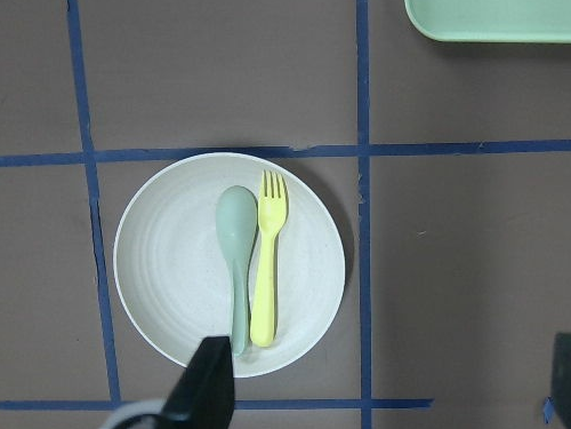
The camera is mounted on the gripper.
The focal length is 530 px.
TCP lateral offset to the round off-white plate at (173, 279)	18.2 centimetres left
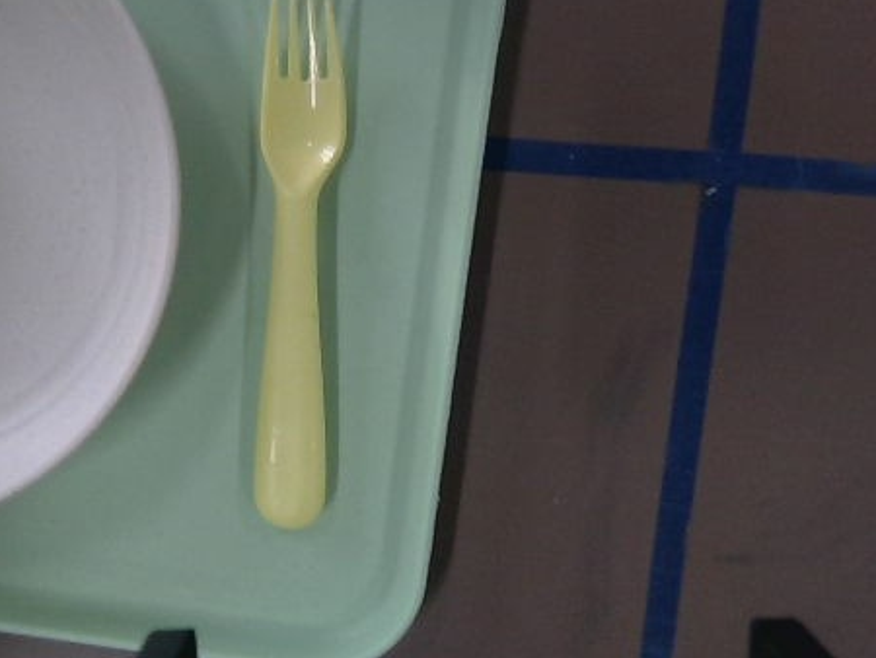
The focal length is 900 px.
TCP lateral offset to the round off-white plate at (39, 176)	12.2 centimetres left
